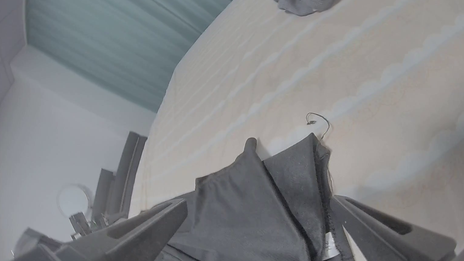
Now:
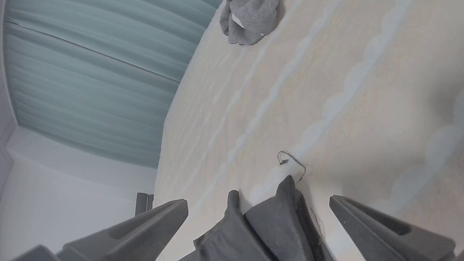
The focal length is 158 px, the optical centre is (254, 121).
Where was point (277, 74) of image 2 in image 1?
[322, 49]
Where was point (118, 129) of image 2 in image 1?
[127, 65]
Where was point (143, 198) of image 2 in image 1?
[134, 138]
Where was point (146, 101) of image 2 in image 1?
[163, 44]
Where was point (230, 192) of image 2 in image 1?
[249, 139]
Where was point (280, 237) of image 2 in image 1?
[293, 184]
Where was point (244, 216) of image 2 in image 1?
[262, 162]
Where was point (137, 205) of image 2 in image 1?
[126, 144]
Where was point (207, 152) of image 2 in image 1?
[226, 101]
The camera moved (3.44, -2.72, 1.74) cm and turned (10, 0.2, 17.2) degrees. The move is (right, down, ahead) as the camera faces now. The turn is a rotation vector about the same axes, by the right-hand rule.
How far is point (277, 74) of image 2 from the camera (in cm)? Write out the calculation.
Same point in image 1: (322, 49)
Lens distortion: too large to triangulate
Estimated depth ≈ 19.2 cm
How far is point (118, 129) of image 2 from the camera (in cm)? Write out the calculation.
Same point in image 1: (127, 65)
Lens distortion: too large to triangulate
Estimated depth ≈ 155.0 cm
